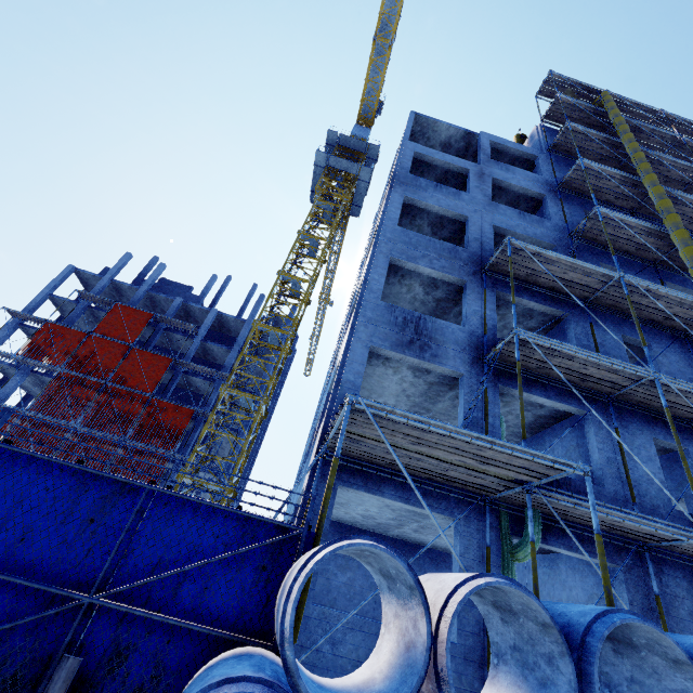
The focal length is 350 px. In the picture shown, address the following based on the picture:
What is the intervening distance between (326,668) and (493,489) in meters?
4.63

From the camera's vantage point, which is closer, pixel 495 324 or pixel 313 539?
pixel 313 539

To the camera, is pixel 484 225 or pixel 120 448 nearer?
pixel 484 225

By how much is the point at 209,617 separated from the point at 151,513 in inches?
51.4

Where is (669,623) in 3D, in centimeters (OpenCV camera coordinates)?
(714, 611, 766)

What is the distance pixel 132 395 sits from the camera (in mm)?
29562

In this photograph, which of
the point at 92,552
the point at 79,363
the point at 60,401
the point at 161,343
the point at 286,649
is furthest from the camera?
the point at 161,343

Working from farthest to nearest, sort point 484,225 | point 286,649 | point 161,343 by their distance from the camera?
1. point 161,343
2. point 484,225
3. point 286,649

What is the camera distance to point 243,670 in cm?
259

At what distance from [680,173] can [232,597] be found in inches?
1007

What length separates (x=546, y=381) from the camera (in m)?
10.4

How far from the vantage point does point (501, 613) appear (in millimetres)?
3602

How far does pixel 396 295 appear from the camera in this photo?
14484 millimetres

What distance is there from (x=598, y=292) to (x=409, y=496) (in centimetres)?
1019

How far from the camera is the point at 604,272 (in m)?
11.5

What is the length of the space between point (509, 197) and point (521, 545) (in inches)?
661

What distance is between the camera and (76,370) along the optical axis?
29.7 m

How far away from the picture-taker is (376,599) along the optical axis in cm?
1351

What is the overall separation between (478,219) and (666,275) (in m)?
8.94

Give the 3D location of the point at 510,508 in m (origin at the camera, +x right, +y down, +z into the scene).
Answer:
(3.94, 3.89, 8.32)

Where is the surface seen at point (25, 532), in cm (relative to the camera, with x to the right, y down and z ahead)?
(-348, 201, 376)

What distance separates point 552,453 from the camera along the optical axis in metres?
12.0

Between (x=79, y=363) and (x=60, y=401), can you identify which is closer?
(x=60, y=401)
